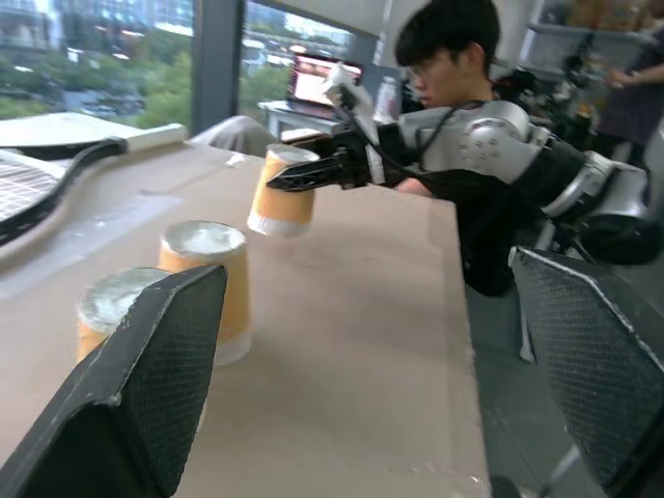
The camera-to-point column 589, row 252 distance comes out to 374 mm.
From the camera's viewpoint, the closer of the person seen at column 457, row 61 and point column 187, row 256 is point column 187, row 256.
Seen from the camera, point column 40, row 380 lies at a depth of 240 mm.
